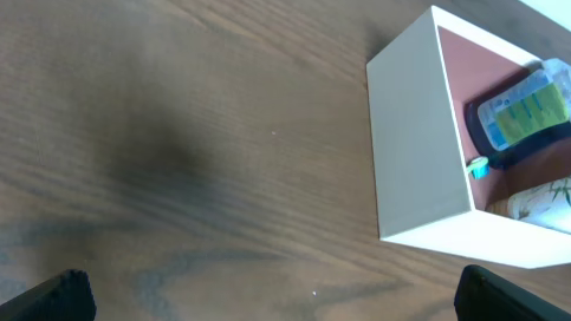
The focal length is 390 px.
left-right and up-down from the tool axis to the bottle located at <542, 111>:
10.3 inches to the right, 2.0 inches down.
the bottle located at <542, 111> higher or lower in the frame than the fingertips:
Higher.
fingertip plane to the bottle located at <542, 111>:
10.6 inches.
